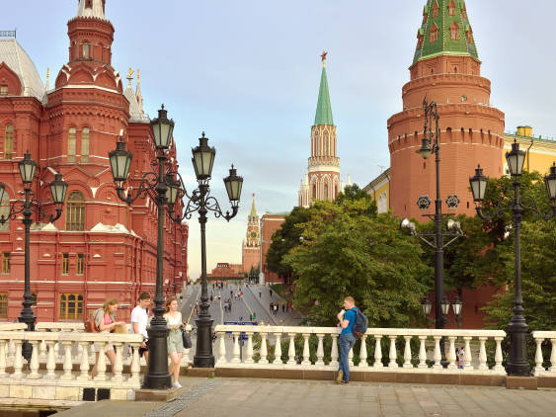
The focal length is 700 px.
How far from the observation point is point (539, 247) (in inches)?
1407

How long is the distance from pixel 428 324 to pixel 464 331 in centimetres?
2531

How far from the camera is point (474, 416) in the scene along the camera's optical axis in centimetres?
1092

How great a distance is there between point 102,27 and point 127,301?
70.4 feet

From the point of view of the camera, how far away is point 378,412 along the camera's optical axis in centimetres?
1116

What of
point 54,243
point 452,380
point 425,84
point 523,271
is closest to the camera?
point 452,380

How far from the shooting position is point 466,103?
2399 inches

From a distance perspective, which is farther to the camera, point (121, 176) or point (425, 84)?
point (425, 84)

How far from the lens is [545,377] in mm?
14426

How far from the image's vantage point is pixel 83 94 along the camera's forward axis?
51.5m

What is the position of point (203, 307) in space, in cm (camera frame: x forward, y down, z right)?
(1655, 236, -176)

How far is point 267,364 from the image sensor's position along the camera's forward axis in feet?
49.6

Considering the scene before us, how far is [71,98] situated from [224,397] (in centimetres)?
4314

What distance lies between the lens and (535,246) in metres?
35.6

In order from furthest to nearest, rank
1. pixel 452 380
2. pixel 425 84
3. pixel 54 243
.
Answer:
pixel 425 84, pixel 54 243, pixel 452 380

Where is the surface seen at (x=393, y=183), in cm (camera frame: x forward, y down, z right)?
(6505, -235, 1080)

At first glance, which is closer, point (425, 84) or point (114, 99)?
point (114, 99)

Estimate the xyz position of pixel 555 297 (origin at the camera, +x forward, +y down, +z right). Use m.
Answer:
(32.24, 4.14, 12.85)

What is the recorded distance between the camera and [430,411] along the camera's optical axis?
444 inches

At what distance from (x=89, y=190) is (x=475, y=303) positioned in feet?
106

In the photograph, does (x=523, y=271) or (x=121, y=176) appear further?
(x=523, y=271)

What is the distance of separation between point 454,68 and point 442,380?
178ft

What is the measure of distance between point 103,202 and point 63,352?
88.0 feet
